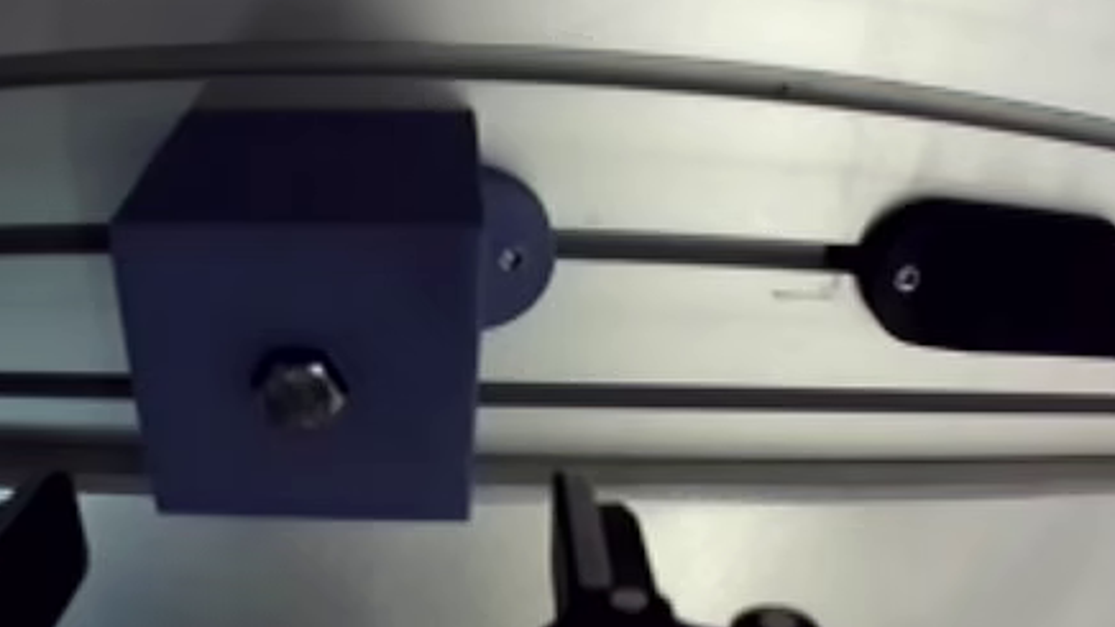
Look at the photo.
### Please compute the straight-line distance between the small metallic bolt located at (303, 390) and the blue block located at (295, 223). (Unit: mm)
~36 millimetres

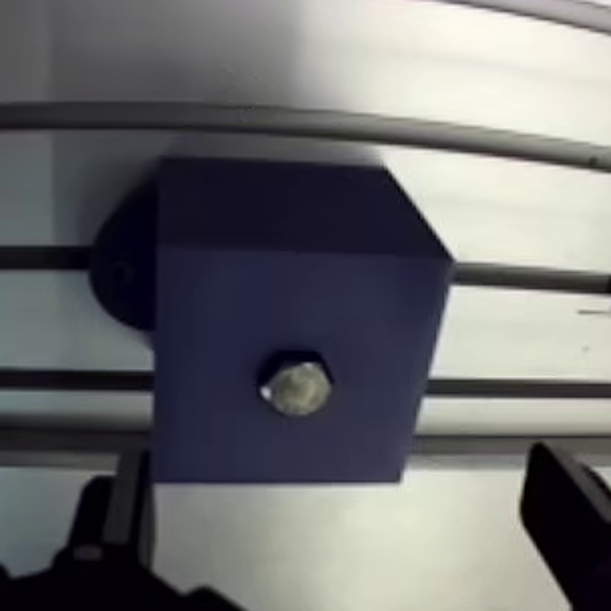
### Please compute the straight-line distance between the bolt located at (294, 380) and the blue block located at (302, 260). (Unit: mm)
~32 millimetres

